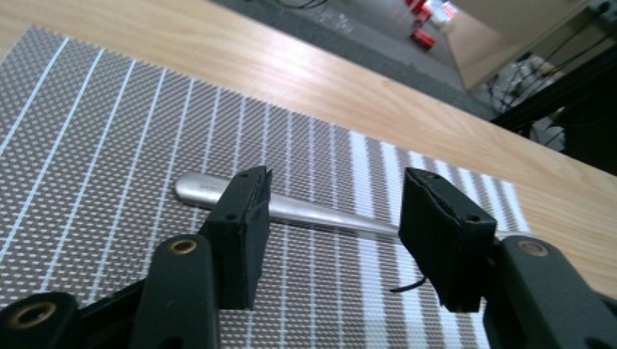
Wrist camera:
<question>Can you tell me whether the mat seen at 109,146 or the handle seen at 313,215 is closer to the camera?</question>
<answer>mat</answer>
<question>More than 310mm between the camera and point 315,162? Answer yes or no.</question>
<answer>no</answer>
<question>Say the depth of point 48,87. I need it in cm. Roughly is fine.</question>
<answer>12</answer>
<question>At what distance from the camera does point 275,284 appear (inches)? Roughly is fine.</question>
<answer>5</answer>
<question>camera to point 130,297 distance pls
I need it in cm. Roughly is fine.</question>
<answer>6</answer>
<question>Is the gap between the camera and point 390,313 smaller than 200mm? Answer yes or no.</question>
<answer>yes</answer>
